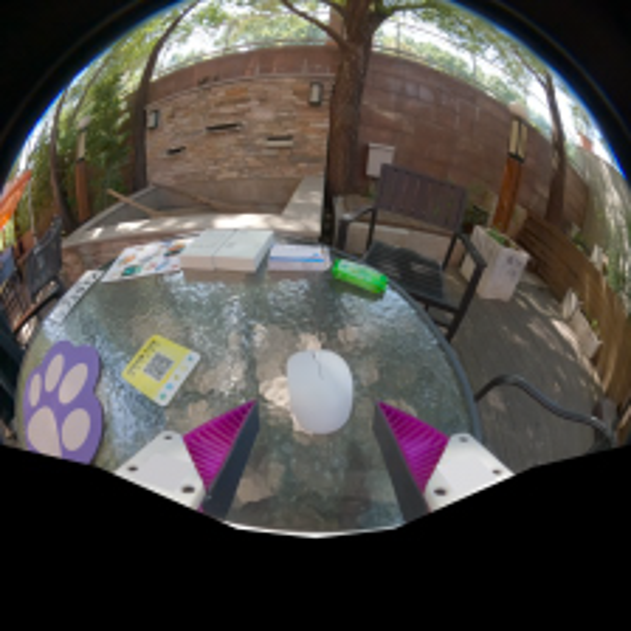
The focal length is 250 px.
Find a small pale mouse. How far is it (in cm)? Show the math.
Pixel: (319, 381)
Edge pixels: (291, 391), (350, 391)
Size in the image = 350 - 291 = 59 px
True size ≈ 5.4 cm
Distance = focal length × true size / size in the image = 250 × 5.4 / 59 = 22.9 cm
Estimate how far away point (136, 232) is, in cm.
124.1
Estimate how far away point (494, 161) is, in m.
2.262
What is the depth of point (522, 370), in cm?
119.1
